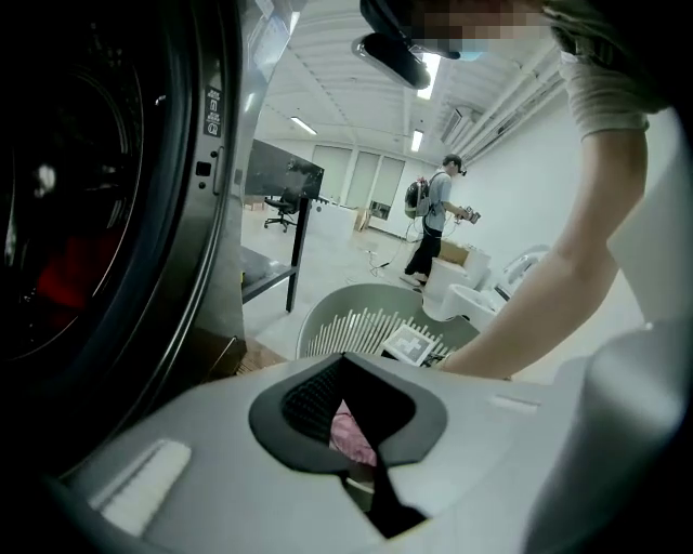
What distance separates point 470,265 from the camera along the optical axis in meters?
1.64

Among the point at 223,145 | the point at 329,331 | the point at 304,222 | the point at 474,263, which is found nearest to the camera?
the point at 223,145

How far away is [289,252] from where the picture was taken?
1.97 meters

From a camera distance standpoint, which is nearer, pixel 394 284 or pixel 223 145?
pixel 223 145

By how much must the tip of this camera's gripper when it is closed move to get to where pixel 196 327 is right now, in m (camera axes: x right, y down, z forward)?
(-0.224, 0.027, 0.078)

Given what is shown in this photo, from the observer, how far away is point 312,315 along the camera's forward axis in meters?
0.21

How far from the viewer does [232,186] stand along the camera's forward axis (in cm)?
18.4

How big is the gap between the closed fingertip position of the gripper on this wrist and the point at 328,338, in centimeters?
22.0

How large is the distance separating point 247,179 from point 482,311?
142.4cm

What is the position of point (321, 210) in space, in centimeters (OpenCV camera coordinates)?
(-41.3, -118.7, 295.1)

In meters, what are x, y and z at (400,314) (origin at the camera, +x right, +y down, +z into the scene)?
(0.138, 0.099, 0.378)

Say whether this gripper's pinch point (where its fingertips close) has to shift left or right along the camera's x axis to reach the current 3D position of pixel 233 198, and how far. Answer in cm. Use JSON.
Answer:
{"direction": "left", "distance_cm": 16.4}

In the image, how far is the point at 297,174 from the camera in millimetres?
525

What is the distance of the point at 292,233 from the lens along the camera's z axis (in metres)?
2.73

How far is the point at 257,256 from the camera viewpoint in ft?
2.73

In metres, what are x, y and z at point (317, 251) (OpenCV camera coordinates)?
(-0.346, -0.301, 2.217)

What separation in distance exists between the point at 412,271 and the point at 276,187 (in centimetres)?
200.5

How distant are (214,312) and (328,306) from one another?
0.19 m

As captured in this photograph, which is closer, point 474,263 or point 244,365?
point 244,365

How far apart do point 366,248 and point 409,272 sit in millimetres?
1078

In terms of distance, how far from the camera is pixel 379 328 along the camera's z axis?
1.266 ft

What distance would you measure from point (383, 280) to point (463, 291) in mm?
913

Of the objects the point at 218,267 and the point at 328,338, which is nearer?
the point at 218,267

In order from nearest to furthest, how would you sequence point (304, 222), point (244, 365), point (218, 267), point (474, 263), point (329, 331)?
point (218, 267), point (329, 331), point (244, 365), point (304, 222), point (474, 263)

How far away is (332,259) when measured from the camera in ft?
6.93

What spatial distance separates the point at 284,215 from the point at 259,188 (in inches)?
111.34

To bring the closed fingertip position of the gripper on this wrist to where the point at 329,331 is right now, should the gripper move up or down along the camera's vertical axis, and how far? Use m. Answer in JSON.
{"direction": "down", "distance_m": 0.062}
